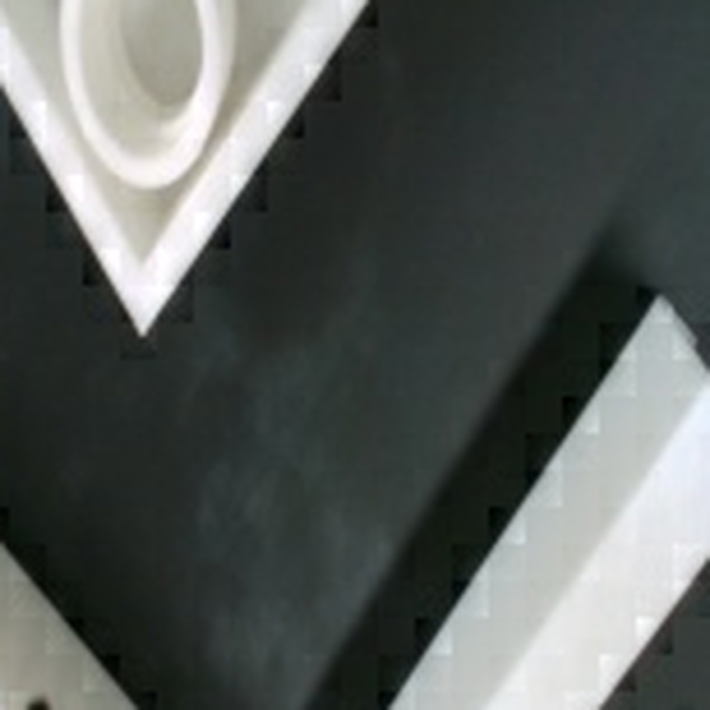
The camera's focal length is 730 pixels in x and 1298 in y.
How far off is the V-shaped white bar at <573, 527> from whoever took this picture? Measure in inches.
7.2 inches

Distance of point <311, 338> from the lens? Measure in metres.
0.190 metres

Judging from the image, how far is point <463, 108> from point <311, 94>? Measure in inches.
1.5 inches

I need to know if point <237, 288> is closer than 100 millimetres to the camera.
no

